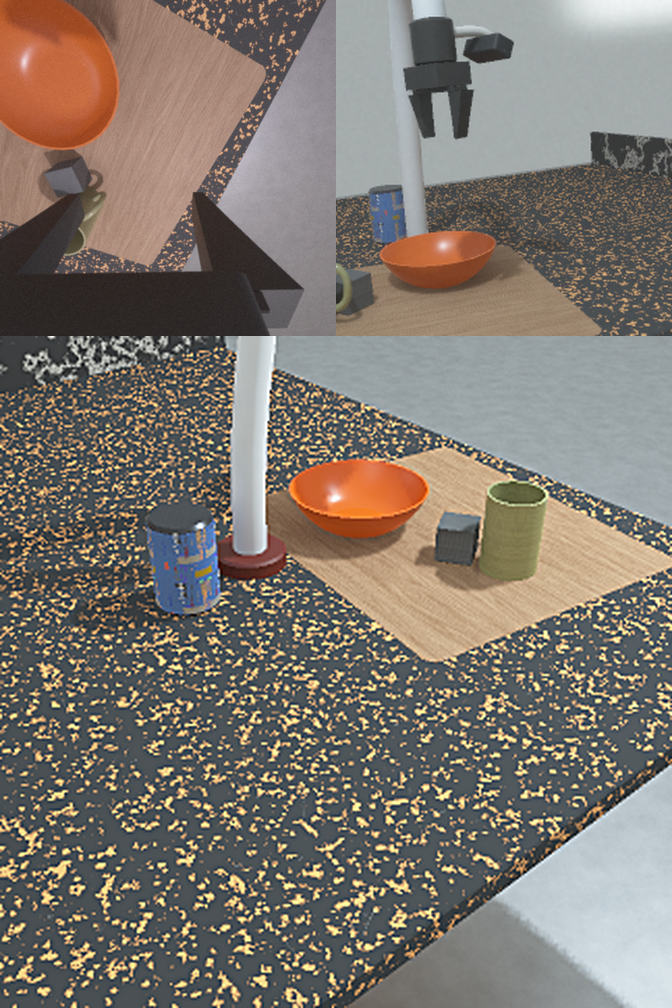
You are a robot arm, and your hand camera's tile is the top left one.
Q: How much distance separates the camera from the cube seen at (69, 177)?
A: The depth is 31 cm.
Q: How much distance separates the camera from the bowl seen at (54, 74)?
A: The depth is 29 cm.
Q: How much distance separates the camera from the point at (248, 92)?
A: The depth is 31 cm.
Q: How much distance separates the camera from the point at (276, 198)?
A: The depth is 116 cm.
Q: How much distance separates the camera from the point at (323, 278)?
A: The depth is 145 cm.
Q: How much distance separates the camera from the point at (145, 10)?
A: The depth is 27 cm.
